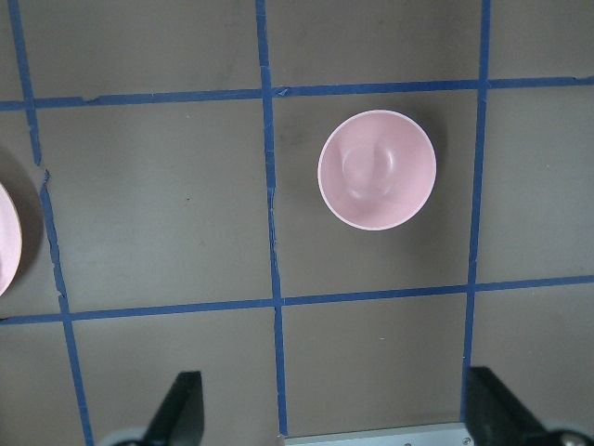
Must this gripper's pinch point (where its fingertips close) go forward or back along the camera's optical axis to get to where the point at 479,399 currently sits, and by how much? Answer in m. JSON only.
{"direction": "back", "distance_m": 0.026}

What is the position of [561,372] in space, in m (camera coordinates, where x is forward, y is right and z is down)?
(0.560, 0.345, 0.193)

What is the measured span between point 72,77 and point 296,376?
417 mm

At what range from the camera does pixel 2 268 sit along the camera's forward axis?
46.1 cm

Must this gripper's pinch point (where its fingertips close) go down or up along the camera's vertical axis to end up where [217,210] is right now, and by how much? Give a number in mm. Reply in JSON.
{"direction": "up", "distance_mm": 73}

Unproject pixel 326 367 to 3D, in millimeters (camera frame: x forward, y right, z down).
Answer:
(533, 35, 177)

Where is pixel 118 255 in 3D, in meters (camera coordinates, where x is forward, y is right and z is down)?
(0.480, -0.201, 0.035)

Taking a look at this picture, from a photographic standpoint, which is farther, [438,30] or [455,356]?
[455,356]

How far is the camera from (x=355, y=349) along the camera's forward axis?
53.0 cm

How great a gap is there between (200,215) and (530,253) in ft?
1.289

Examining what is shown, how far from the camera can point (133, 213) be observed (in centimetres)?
47.1

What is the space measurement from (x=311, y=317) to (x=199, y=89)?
11.25 inches

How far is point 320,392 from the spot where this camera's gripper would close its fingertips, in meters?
0.410

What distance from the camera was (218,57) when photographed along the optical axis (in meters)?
0.440

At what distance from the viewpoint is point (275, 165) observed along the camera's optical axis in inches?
18.57

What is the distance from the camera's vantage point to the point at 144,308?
1.631ft

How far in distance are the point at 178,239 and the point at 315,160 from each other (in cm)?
17.5

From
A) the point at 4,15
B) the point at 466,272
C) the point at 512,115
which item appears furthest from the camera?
the point at 466,272

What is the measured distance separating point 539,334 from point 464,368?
0.342 feet

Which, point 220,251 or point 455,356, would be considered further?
point 455,356

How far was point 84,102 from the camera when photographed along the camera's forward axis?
1.445ft

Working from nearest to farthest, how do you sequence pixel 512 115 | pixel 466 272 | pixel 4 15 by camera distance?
pixel 4 15 < pixel 512 115 < pixel 466 272

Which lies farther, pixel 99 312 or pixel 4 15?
pixel 99 312

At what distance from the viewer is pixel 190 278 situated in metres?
0.493

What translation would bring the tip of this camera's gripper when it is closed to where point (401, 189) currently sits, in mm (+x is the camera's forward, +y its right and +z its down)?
(306, 99, -96)

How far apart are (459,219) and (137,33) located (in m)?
0.401

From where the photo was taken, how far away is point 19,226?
0.440m
